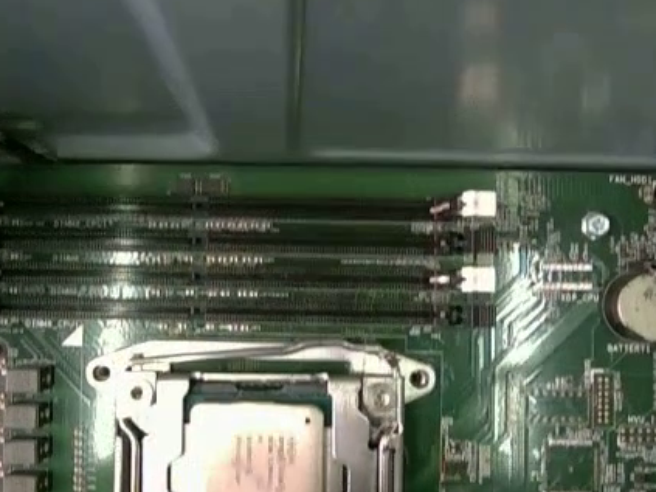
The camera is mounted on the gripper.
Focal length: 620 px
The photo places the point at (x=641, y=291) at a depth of 183 millimeters.
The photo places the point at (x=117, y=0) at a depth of 94 millimeters.
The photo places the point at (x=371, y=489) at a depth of 172 millimeters.
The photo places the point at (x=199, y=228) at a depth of 181 millimeters.
